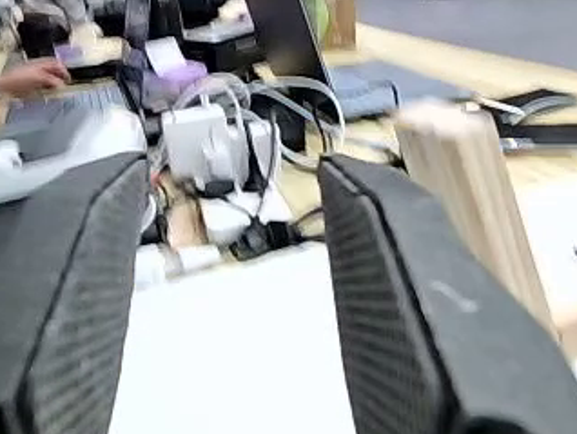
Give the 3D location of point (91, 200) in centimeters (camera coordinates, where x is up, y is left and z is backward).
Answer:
(0.2, 2.8, -7.5)

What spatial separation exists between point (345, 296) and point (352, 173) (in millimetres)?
19

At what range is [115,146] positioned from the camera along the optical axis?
1.930 feet

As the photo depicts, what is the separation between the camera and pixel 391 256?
0.228 ft

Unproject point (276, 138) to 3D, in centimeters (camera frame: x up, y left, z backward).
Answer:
(8.9, 1.4, -61.6)

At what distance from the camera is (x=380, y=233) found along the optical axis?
7.3 centimetres

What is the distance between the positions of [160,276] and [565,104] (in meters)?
0.669

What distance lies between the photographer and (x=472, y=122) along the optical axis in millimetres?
168

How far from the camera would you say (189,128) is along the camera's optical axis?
625 millimetres

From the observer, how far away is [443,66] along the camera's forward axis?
3.758 ft

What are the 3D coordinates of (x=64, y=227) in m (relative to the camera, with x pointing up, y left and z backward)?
(-0.001, 0.029, -0.069)

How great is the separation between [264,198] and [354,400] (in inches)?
20.75

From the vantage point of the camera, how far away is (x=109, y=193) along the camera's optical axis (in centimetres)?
7.8

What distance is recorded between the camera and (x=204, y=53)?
1.181 meters

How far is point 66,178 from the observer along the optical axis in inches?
3.13
